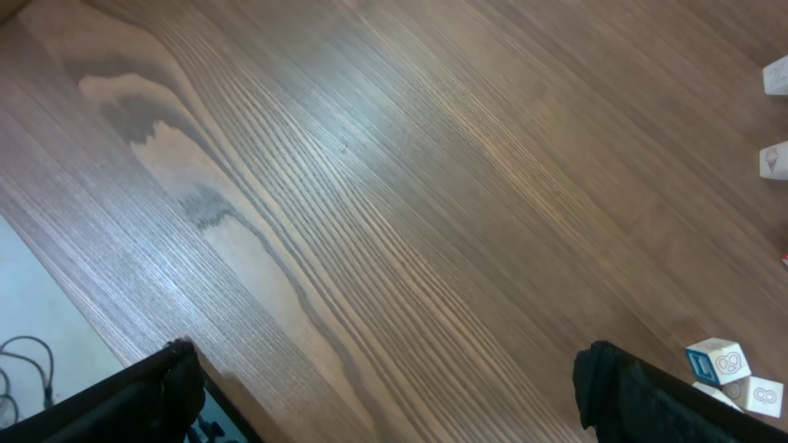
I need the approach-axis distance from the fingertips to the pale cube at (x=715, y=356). 199 mm.
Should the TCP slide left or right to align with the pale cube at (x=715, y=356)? Right.
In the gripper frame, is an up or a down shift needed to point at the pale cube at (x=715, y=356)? Down.
